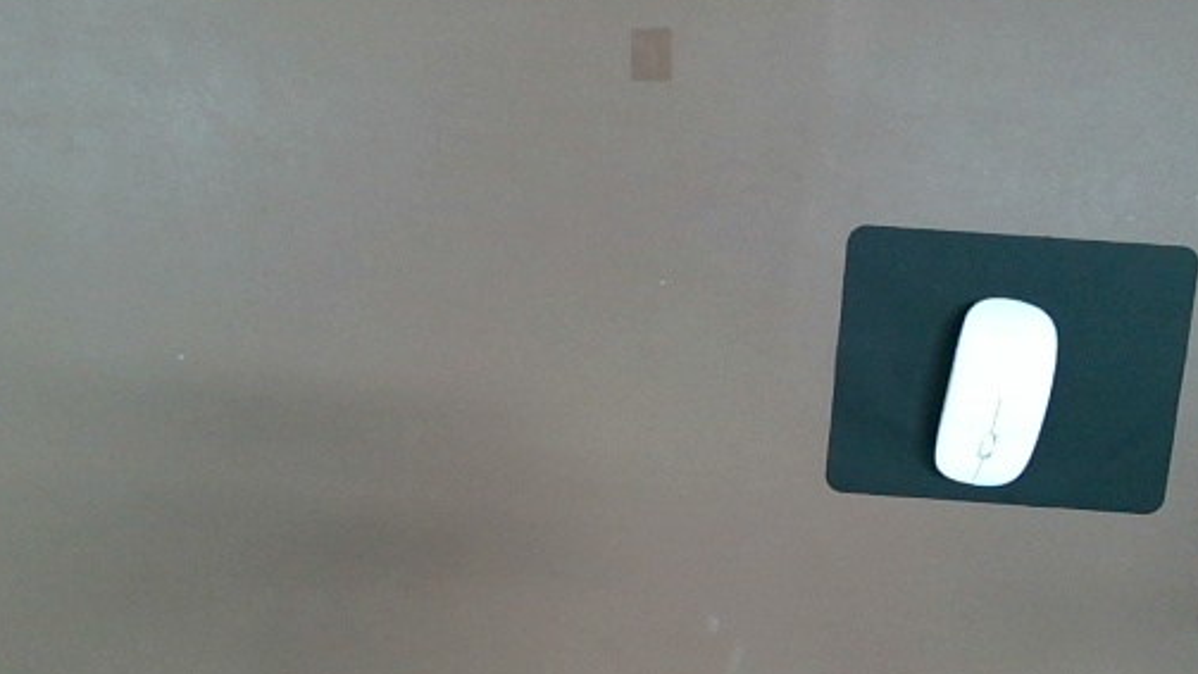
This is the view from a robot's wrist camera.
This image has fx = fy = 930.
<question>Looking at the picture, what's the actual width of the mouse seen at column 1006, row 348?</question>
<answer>5.9cm</answer>
